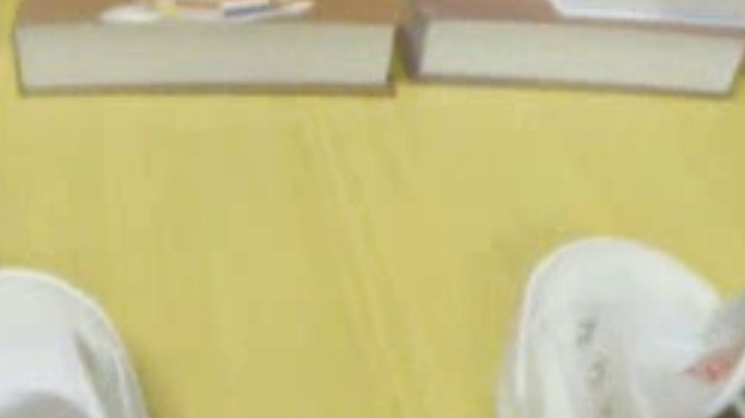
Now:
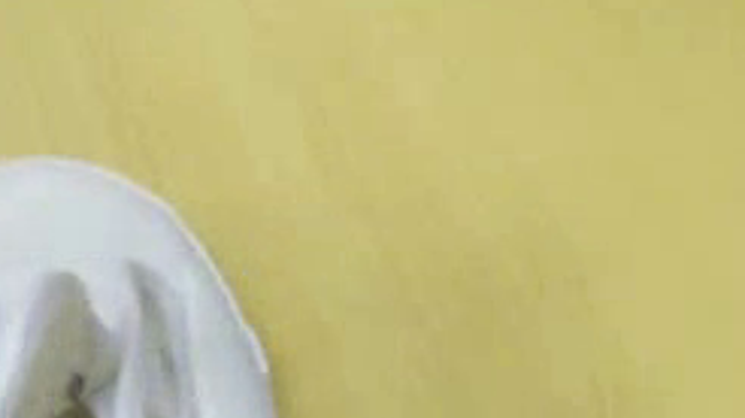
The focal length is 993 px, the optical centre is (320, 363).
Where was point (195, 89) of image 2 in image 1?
[670, 216]
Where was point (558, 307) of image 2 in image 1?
out of view
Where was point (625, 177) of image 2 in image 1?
out of view
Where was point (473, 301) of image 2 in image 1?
out of view
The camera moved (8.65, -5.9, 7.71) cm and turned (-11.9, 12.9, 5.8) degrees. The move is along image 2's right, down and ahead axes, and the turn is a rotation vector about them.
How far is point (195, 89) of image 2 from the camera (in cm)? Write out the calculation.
Match in image 1: (670, 216)
Lens distortion: too large to triangulate
Depth ~ 31.5 cm
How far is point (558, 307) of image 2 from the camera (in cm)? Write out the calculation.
Match in image 1: out of view, so can't triangulate
Depth ~ 29.9 cm
